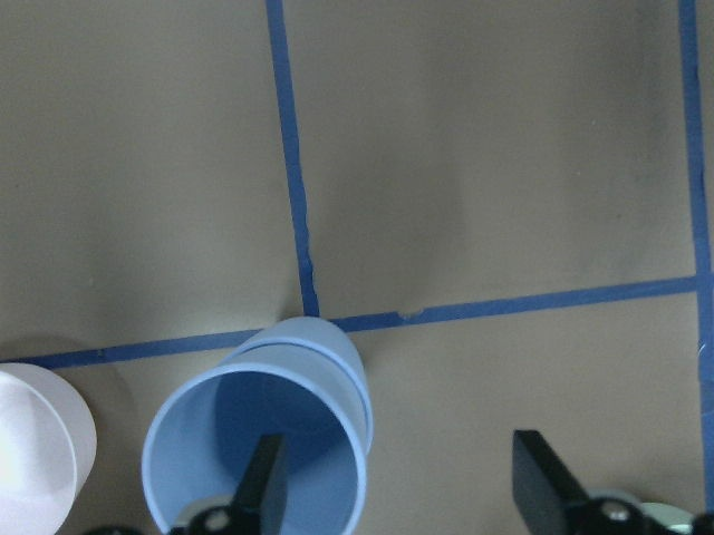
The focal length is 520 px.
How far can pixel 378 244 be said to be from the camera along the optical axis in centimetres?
32.3

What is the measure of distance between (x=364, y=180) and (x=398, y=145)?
0.03 metres

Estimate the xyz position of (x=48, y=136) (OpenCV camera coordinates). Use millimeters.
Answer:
(-193, -81, 321)

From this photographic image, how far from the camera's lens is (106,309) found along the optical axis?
33.1cm

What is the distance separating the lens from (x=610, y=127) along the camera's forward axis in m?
0.31

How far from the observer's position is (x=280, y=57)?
0.31 m

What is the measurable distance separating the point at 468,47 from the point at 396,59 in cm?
4.3

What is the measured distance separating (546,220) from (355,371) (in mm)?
159

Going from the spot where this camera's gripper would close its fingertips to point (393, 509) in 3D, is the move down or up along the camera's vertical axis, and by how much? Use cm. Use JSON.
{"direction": "down", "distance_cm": 10.2}

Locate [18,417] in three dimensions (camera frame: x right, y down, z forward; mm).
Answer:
(-223, 98, 337)

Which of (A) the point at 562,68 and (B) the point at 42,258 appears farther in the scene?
(B) the point at 42,258

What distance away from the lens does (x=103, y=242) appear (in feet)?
1.07

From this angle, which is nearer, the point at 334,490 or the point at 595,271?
the point at 334,490

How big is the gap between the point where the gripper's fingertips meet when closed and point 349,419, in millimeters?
43

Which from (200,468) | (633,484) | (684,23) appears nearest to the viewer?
(200,468)

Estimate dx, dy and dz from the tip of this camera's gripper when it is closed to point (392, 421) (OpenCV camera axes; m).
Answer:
(0.009, 0.042, 0.174)

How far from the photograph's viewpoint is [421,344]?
0.33 meters

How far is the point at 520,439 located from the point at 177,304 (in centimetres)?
24.6

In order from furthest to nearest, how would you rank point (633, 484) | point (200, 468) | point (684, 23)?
1. point (633, 484)
2. point (684, 23)
3. point (200, 468)

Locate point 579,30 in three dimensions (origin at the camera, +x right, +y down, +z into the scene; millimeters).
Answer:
(130, -140, 306)

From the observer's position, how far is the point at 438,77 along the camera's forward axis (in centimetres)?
31.1

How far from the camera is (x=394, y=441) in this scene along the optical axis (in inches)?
13.22

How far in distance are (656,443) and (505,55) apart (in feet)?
0.86

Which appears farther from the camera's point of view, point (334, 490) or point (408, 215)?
point (408, 215)

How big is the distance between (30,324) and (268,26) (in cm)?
24.1

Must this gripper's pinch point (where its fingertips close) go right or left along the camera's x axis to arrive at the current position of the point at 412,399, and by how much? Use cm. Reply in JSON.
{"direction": "right", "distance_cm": 2.2}

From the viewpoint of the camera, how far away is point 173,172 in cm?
32.2
